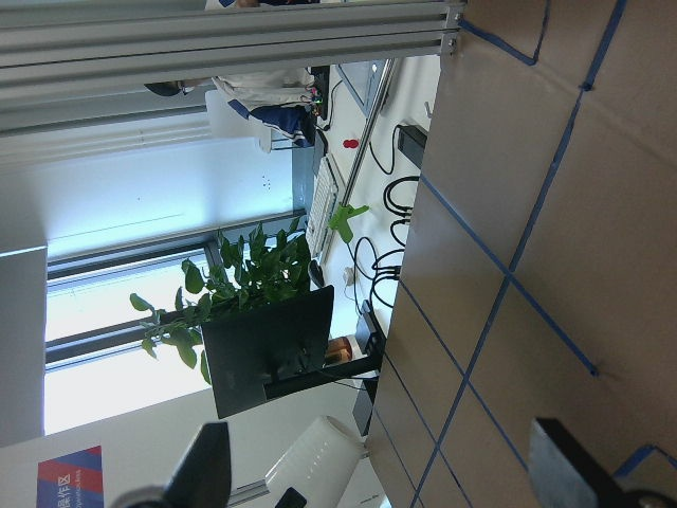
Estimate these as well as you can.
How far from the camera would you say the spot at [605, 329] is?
Approximately 507 millimeters
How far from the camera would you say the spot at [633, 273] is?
Approximately 463 millimeters
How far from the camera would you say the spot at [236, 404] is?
Approximately 1354 millimeters
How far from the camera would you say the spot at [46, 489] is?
Approximately 2379 millimeters
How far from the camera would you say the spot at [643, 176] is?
Approximately 431 millimeters
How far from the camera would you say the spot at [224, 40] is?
Approximately 514 millimeters
